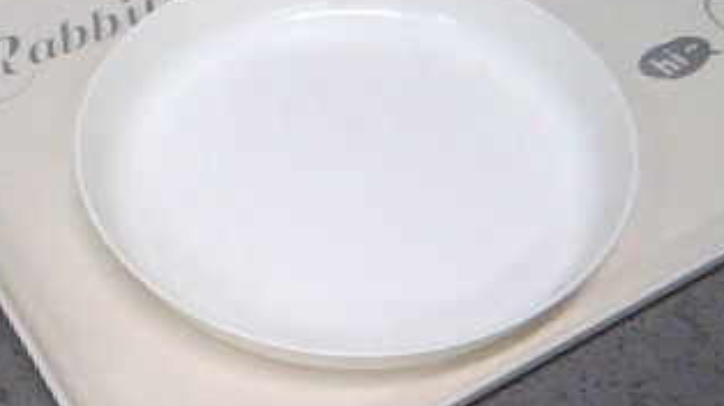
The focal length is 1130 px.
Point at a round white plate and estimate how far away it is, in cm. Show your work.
Pixel: (356, 160)
Edges: (77, 161), (635, 161)
Apparent size = 635 − 77 = 558 px
Real size ≈ 18.1 cm
Distance = focal length × real size ÷ apparent size = 1130 × 18.1 ÷ 558 = 36.7 cm
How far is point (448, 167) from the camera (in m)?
0.38
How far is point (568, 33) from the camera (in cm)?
39.7
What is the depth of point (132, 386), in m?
0.34
